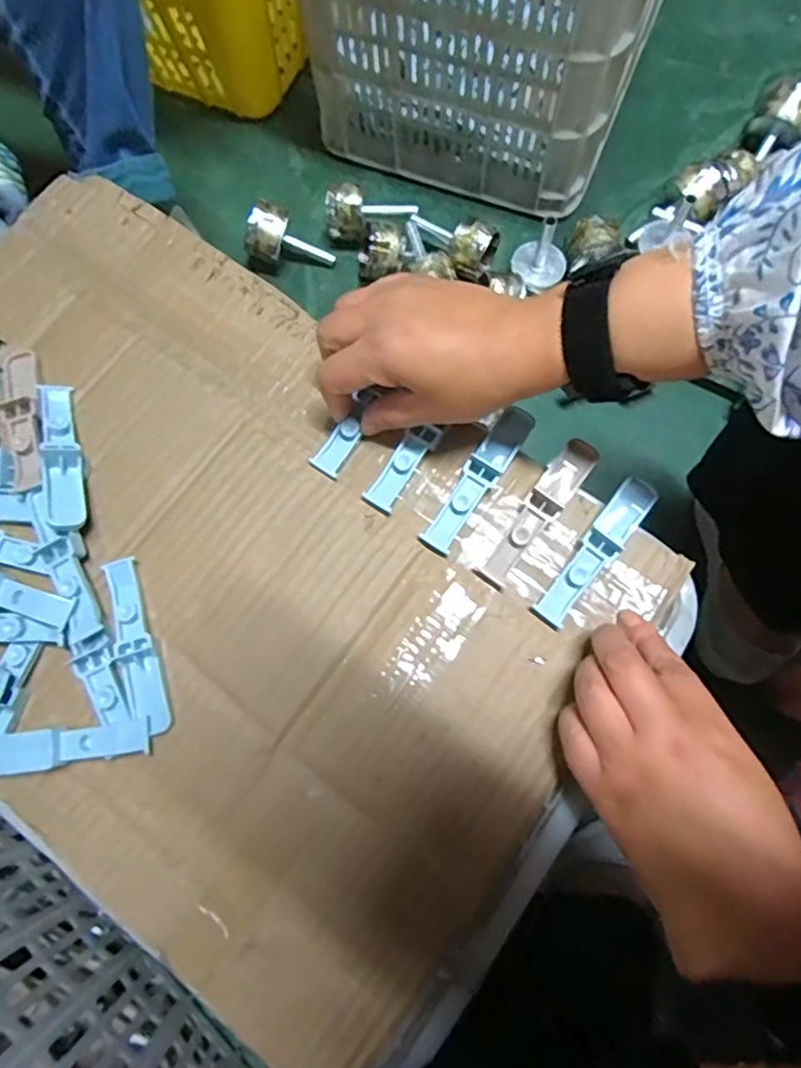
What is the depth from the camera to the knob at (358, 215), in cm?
70.9
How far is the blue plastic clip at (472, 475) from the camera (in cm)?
34.8
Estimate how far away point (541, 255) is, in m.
0.620
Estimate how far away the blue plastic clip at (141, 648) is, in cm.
32.8
